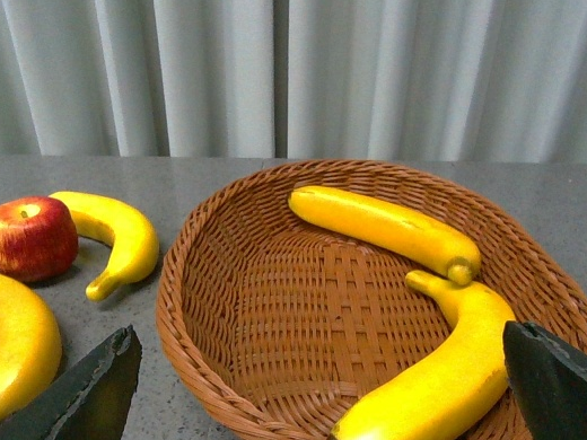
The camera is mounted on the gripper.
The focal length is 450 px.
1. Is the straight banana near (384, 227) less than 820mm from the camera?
yes
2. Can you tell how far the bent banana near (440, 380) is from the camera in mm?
230
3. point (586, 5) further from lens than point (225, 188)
yes
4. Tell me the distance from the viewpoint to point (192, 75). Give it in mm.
608
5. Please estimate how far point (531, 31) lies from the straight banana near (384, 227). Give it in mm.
397
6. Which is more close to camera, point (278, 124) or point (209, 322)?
point (209, 322)
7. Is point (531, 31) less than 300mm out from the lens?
no
